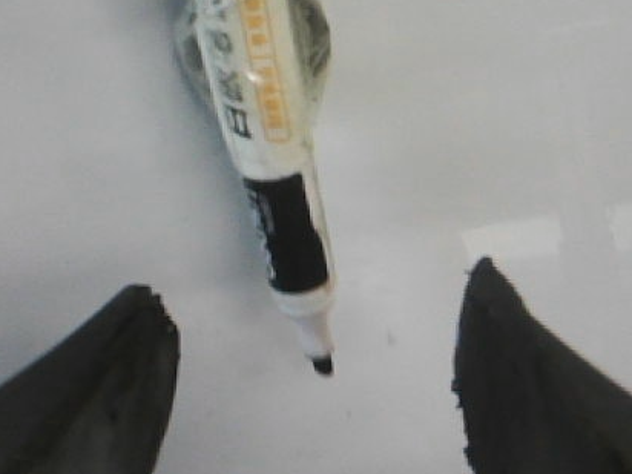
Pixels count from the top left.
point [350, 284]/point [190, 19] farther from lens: point [350, 284]
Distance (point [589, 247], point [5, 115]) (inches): 5.7
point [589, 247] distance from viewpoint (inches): 7.7
